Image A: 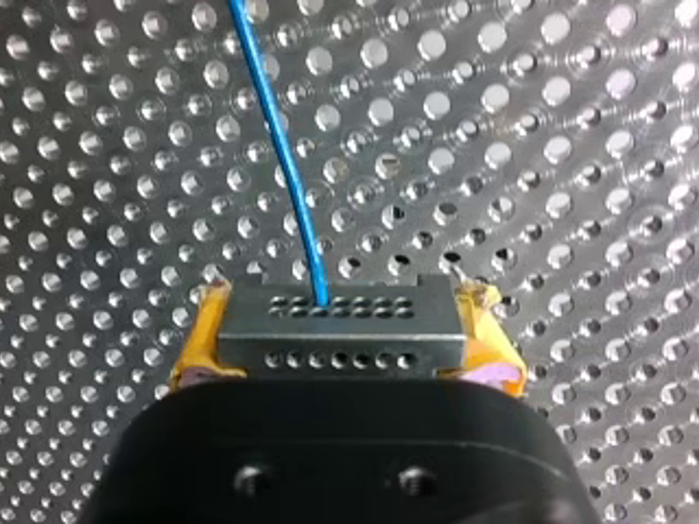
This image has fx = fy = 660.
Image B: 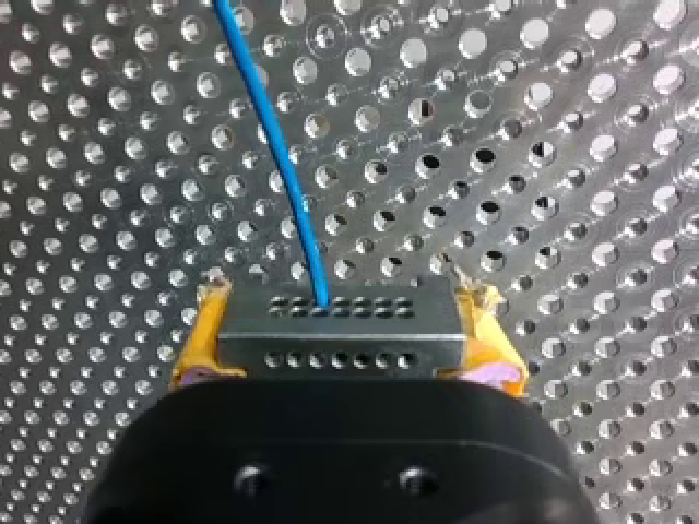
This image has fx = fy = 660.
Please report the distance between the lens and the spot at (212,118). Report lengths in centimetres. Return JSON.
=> {"value_cm": 26.1}
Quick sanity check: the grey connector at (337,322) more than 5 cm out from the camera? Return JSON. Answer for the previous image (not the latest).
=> {"value": true}
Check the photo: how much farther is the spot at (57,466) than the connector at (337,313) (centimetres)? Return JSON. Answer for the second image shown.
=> {"value_cm": 27.1}
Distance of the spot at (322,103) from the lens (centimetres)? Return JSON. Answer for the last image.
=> {"value_cm": 24.5}
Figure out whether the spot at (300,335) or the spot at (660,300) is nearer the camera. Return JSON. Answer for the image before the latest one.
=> {"value": "spot at (300,335)"}
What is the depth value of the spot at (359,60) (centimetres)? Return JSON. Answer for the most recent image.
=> {"value_cm": 23.5}
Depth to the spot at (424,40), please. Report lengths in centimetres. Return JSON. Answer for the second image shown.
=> {"value_cm": 22.7}
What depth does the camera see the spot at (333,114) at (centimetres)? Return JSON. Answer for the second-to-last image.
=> {"value_cm": 24.3}
